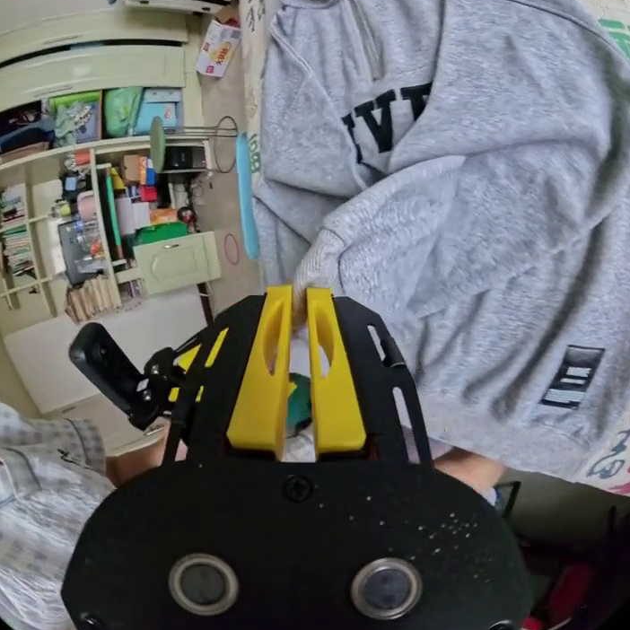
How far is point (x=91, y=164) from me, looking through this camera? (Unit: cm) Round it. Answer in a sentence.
Point (x=91, y=164) lies at roughly 139 centimetres from the camera.

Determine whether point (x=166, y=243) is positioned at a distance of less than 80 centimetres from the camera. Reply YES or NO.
NO

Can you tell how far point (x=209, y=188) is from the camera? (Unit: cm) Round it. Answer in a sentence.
The range from the camera to point (x=209, y=188) is 214 centimetres.

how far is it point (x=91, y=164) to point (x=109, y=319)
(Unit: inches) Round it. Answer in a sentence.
The Euclidean distance from point (x=91, y=164) to point (x=109, y=319) measures 66 inches.

